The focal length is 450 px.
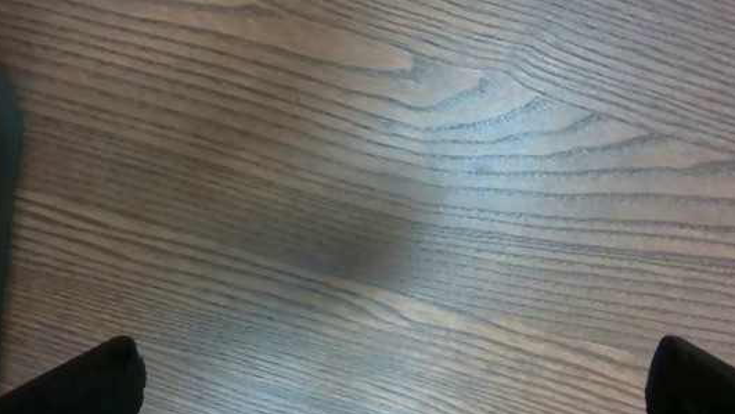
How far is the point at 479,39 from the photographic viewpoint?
0.23 meters

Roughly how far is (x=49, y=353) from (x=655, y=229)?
0.34 metres

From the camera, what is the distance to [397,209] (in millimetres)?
238

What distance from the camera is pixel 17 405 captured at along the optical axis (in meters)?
0.07

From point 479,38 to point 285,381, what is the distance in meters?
0.21

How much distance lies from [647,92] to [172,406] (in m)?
0.31

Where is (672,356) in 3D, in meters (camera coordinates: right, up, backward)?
(0.058, -0.029, -0.085)

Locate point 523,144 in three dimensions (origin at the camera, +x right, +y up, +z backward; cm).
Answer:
(8.1, 3.2, -23.4)

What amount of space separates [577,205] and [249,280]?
0.592 ft

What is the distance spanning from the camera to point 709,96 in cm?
23.2

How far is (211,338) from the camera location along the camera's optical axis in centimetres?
24.7

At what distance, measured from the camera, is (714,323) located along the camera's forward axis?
251mm

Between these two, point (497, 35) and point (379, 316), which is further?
point (379, 316)

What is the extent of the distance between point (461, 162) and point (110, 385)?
18.8cm

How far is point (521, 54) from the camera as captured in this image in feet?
0.74

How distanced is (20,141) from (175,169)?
0.08 metres

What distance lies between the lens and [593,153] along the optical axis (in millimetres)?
235

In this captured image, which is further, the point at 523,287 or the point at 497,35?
the point at 523,287

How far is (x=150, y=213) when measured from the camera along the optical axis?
0.773 ft

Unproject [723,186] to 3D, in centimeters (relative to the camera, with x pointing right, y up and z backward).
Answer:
(19.2, 1.1, -23.9)
